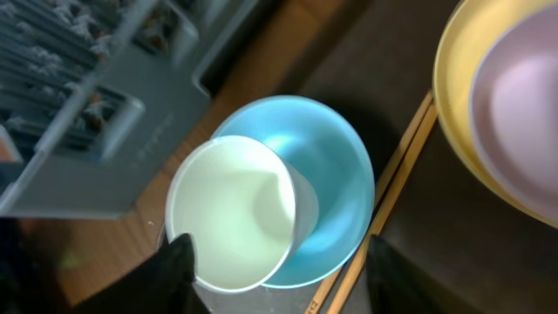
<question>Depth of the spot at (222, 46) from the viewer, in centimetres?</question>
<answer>Somewhere near 23.5 cm.</answer>
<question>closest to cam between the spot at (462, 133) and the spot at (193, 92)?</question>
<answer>Pretty sure it's the spot at (462, 133).</answer>
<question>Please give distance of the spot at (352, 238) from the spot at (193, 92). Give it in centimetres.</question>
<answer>About 17.3 cm.</answer>
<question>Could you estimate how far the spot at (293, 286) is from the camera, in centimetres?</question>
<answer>Around 16.2 cm.</answer>
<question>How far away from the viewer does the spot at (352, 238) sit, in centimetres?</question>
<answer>Roughly 16.7 cm.</answer>
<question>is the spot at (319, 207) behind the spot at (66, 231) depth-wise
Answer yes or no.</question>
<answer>no</answer>
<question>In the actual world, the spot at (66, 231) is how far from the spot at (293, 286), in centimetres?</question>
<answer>Approximately 27.8 cm.</answer>
